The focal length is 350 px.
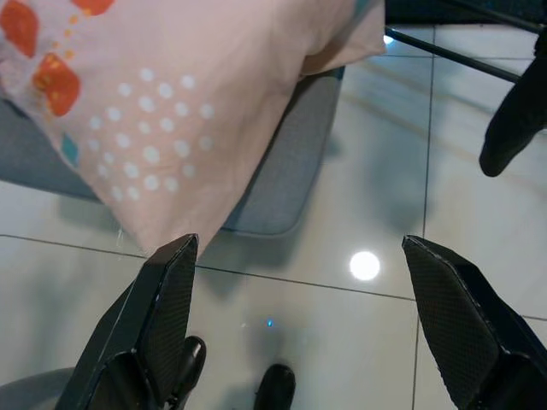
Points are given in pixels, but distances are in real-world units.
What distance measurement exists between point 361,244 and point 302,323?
22.3cm

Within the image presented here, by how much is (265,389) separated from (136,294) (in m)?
0.73

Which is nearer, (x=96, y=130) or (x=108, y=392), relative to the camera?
(x=108, y=392)

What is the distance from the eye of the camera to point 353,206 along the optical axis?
83.7 centimetres

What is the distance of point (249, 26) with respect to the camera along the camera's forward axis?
0.35 meters

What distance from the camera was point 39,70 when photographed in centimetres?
36.8

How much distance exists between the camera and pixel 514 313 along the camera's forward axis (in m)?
0.07

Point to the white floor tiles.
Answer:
(359, 342)

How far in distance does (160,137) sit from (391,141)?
27.04 inches

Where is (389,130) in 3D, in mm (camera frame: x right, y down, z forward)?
(289, -178, 888)

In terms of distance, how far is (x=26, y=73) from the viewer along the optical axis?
1.264 ft

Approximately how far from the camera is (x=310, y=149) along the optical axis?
0.48 metres

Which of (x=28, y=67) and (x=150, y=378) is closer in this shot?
(x=150, y=378)

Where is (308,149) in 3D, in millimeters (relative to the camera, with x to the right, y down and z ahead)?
(45, -70, 480)

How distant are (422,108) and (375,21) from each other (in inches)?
19.30

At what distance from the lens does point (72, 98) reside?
353mm

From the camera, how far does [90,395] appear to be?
0.06 metres

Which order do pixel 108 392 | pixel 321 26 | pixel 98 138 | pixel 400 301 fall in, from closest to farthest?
pixel 108 392 → pixel 98 138 → pixel 321 26 → pixel 400 301
